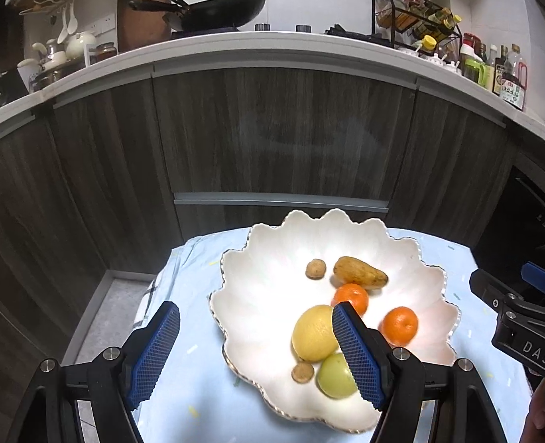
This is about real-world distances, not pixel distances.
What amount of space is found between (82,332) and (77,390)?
2.958ft

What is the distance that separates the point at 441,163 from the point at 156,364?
0.708m

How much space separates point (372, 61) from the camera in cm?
39.1

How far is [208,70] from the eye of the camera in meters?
0.430

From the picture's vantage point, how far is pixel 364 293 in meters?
0.269

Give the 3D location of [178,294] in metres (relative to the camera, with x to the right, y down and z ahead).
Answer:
(-0.122, 0.094, 0.295)

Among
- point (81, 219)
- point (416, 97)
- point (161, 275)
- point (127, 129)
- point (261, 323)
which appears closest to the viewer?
point (261, 323)

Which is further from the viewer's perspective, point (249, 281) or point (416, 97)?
point (416, 97)

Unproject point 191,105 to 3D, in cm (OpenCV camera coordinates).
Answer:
(-17.3, -25.8, 47.6)

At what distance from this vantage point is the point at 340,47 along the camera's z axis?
1.242 ft

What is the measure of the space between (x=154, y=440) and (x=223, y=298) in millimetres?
173

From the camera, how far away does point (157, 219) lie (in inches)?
26.11

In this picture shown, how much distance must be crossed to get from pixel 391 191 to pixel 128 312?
38.38 inches

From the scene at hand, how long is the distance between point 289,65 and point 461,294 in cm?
52.3

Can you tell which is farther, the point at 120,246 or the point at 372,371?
the point at 120,246

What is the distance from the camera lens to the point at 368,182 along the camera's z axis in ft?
1.912

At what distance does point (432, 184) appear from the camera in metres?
0.572

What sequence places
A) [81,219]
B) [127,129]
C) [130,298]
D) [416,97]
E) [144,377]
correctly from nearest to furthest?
1. [144,377]
2. [416,97]
3. [127,129]
4. [81,219]
5. [130,298]

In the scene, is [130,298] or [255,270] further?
[130,298]

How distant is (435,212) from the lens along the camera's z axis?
0.626 meters

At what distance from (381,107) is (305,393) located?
0.545 meters

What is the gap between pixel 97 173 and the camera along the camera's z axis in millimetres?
564

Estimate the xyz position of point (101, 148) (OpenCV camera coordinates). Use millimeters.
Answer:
(-449, -206, 520)
